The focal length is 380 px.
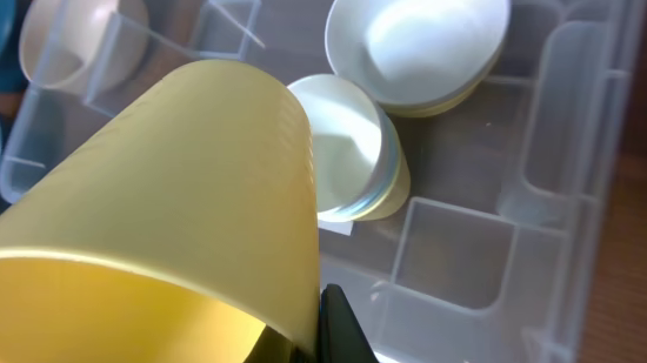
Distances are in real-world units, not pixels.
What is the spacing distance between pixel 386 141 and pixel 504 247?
5.48 inches

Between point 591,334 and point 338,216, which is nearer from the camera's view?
point 338,216

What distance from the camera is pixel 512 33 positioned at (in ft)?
0.976

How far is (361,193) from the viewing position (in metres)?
0.194

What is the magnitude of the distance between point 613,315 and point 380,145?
190 millimetres

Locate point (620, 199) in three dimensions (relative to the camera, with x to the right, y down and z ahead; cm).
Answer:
(19.3, 1.1, 25.3)

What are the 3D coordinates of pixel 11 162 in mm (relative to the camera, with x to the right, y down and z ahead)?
(-246, -15, 289)

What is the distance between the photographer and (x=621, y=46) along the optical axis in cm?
15.2

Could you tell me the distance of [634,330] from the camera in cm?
23.8

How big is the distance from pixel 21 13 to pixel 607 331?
2.248 feet

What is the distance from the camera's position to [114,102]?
1.141 feet

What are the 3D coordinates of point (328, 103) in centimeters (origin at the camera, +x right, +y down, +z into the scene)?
(0.3, -4.0, 19.6)

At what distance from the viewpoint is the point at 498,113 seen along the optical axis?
291 mm

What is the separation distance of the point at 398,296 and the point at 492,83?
0.178 meters

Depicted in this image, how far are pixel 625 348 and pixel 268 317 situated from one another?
0.877ft

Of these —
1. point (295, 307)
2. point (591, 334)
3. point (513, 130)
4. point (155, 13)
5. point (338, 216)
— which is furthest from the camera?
point (155, 13)

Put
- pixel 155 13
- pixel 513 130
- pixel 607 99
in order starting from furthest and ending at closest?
1. pixel 155 13
2. pixel 513 130
3. pixel 607 99

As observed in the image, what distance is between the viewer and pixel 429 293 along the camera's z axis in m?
0.285

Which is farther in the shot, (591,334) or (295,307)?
(591,334)

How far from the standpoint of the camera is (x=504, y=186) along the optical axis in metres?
0.280

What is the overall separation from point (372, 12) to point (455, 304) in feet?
0.746

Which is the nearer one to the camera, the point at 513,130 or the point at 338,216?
the point at 338,216

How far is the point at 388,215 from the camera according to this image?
0.994ft
